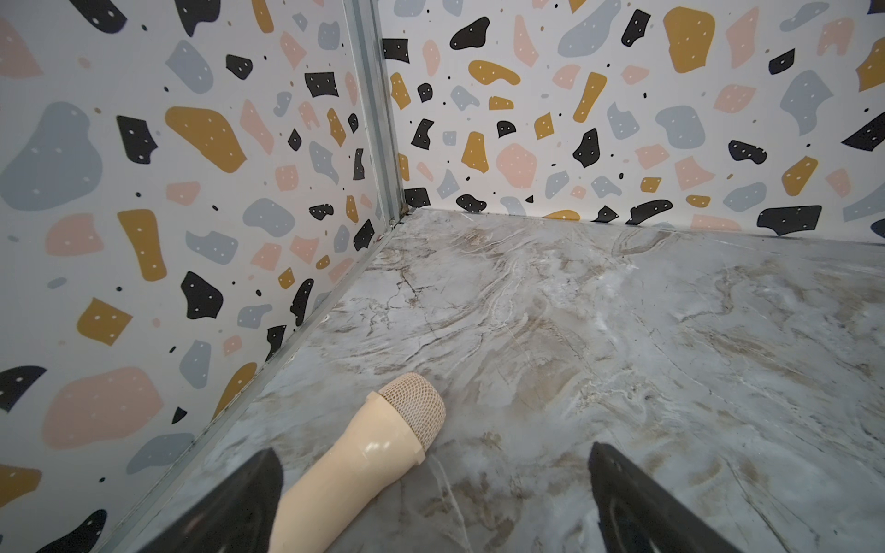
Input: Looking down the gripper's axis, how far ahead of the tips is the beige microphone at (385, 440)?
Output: ~2.1 inches.
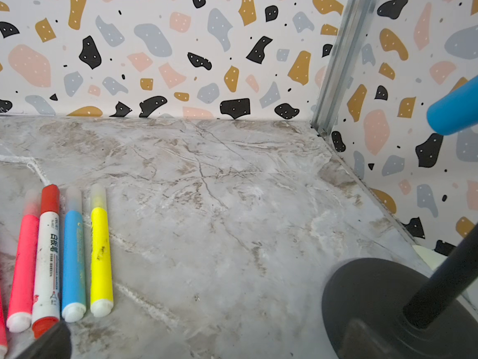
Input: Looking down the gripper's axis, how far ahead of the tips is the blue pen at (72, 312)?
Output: ~2.7 inches.
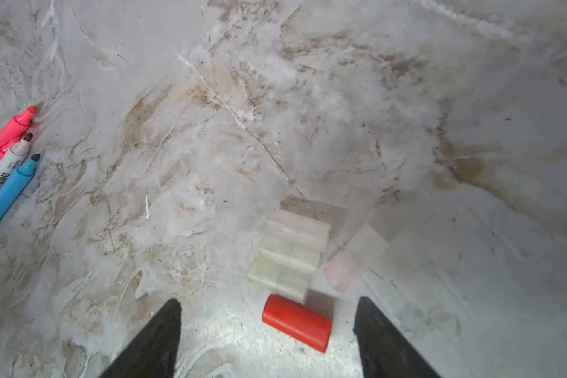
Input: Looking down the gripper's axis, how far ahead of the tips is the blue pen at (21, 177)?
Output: ~6.5 inches.
